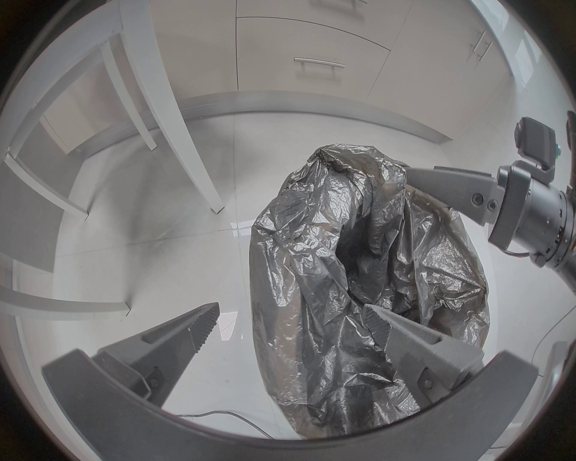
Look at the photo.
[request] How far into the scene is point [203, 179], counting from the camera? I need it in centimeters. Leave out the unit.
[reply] 23.6
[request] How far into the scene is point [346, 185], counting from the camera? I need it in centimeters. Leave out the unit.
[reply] 9.1
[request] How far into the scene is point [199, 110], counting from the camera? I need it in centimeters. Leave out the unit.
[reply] 42.7
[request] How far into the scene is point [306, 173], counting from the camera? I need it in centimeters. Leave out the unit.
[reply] 10.8
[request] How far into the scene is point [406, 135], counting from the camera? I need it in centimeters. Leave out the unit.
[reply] 63.6
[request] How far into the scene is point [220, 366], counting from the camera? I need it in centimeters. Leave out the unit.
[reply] 23.0
